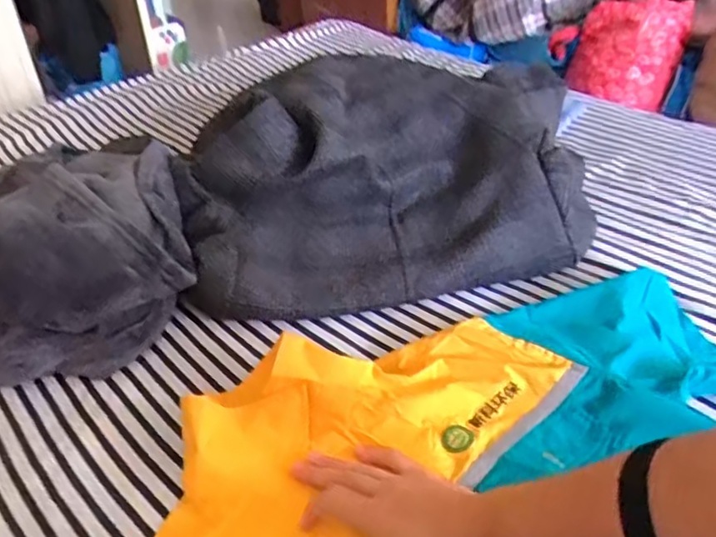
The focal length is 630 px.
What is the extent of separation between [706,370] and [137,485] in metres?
0.533

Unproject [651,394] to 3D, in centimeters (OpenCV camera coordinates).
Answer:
(26.4, 11.4, 56.3)

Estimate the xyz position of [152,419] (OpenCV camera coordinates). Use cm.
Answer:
(-20.6, 15.1, 62.8)

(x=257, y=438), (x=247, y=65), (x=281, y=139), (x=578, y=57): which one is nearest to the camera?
(x=257, y=438)

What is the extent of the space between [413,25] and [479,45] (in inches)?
10.70

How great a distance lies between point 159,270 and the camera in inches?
26.58

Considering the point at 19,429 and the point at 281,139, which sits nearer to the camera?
the point at 19,429

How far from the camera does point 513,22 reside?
1.785 metres

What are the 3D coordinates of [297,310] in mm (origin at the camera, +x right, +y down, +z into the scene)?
(-70, 48, 717)

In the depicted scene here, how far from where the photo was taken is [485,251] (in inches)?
28.88

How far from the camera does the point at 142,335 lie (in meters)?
0.680

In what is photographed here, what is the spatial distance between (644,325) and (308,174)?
408 mm

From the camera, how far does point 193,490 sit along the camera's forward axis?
552mm

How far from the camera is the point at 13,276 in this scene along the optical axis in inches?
24.78

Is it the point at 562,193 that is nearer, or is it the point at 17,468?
the point at 17,468

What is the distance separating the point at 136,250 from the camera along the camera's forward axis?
2.215ft

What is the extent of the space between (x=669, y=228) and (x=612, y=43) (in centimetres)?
110.0

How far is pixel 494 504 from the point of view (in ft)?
1.462

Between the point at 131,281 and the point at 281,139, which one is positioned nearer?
the point at 131,281

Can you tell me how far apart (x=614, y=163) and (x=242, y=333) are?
619 millimetres

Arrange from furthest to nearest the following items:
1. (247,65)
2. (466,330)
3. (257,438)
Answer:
(247,65) > (466,330) > (257,438)

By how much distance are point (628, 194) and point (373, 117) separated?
0.384 m

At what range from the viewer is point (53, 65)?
5.512ft
